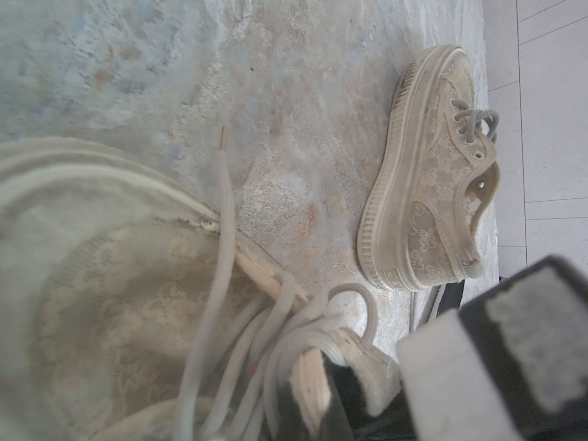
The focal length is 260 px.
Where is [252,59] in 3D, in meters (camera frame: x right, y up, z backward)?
(-0.024, 0.088, -0.160)

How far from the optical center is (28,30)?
103mm

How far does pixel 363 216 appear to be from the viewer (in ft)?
0.709

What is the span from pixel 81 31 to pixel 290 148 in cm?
10.5

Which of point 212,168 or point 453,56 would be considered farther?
point 453,56

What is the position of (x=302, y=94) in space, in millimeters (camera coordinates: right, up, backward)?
(7, 80, -184)

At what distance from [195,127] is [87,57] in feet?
0.143

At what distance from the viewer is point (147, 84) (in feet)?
0.412

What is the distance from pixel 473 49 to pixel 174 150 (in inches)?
20.81

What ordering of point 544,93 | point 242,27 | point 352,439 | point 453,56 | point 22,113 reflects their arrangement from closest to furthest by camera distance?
point 352,439
point 22,113
point 242,27
point 453,56
point 544,93

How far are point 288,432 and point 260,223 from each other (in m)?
0.109

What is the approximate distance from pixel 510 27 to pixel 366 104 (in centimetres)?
52.7

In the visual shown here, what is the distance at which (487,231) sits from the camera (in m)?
0.525

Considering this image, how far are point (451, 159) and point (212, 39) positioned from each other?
189 mm

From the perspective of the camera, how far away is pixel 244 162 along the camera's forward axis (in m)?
0.154

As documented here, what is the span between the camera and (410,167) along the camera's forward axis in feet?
0.707

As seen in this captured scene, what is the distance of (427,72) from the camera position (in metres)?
0.239

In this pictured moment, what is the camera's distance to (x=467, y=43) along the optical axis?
414mm

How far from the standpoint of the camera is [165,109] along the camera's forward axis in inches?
5.09

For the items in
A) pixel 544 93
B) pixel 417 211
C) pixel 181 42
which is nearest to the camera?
pixel 181 42

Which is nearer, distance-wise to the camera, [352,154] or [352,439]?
[352,439]

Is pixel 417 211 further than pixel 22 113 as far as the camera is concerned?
Yes

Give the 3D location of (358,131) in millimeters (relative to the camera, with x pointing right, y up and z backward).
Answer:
(56, 70, -221)
